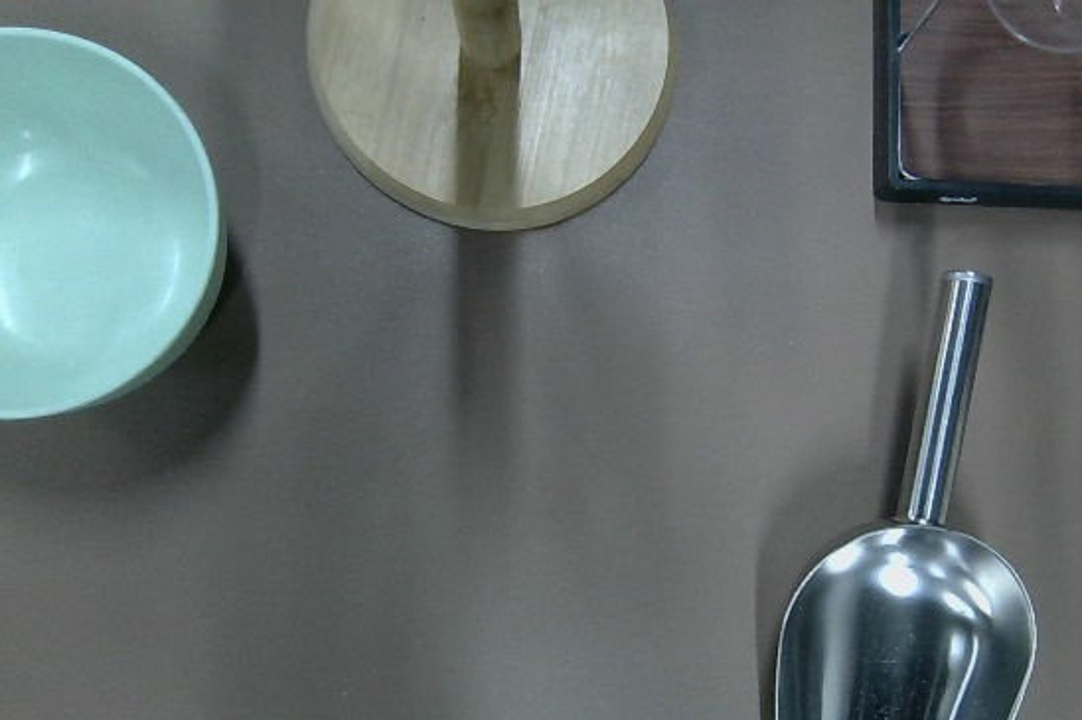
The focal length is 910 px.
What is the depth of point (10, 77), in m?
0.32
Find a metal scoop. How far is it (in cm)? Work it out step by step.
Position in the image: (905, 651)
Edges: (838, 550), (1033, 615)
Span in the image = sqrt((1033 - 838)^2 + (615 - 550)^2) = 206 px
Actual span ≈ 7.7 cm
Depth = focal length * actual span / span in the image = 910 * 7.7 / 206 = 34.0 cm
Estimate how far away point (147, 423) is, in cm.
35.9
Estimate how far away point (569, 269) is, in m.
0.38
